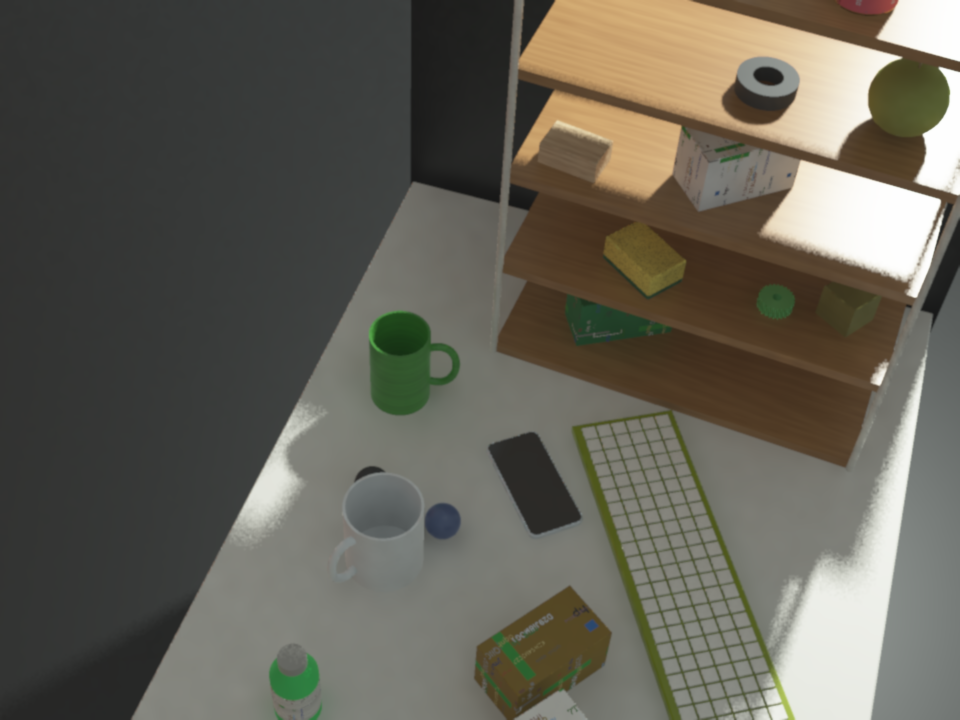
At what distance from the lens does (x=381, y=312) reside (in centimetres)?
186.0

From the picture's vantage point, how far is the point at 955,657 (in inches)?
96.30

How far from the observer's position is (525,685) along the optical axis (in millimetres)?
1440

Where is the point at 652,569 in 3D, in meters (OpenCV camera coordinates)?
(0.197, 0.239, 1.603)

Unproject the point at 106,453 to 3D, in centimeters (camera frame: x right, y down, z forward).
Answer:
(-70.5, 17.6, 265.0)

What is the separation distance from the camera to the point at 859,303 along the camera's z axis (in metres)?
1.618

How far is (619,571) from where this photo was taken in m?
1.614

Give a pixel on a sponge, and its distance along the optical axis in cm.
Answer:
(644,259), 166.5 cm

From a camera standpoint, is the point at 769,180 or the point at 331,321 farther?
the point at 331,321

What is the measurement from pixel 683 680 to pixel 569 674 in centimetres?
12.9

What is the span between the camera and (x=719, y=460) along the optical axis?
172.7 cm

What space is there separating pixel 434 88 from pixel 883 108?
27.69 inches

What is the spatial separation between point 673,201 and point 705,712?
1.829 feet

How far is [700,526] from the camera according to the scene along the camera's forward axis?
1.643m

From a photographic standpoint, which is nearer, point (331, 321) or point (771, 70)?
point (771, 70)

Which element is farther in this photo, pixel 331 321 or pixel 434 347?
pixel 331 321

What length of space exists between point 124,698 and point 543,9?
4.383 ft

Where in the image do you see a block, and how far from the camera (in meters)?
(575, 151), 1.570 meters

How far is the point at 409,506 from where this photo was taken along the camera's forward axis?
1592 millimetres
